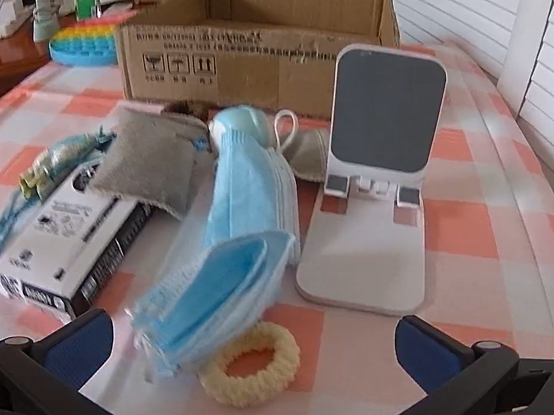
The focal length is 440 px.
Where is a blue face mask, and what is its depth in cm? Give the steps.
Location: (203, 306)
Opposite edges: (145, 350), (292, 237)
Size in pixels = √((292 − 145)² + (350 − 237)²) = 185 px
Actual size ≈ 8.9 cm
Depth = focal length × actual size ÷ size in pixels = 440 × 8.9 ÷ 185 = 21.2 cm
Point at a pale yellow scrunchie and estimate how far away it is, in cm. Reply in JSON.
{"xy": [233, 391], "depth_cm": 18.3}
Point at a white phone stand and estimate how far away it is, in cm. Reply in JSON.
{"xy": [364, 250], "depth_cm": 26.2}
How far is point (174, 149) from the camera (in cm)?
29.6
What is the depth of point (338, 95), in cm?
25.0
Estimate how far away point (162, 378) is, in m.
0.20
